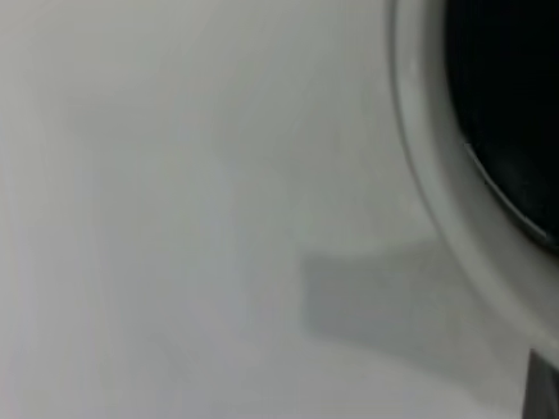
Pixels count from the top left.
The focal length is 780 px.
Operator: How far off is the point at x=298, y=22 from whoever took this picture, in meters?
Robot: 0.195 meters
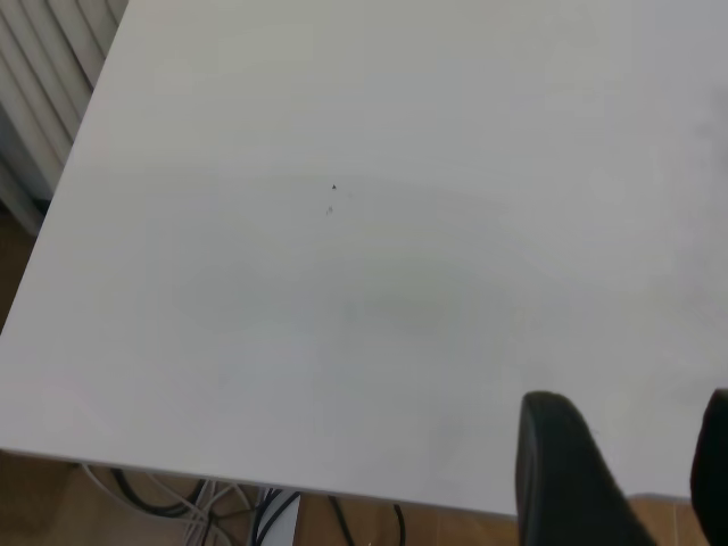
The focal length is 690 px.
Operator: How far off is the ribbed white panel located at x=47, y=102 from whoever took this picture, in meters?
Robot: 1.167 meters
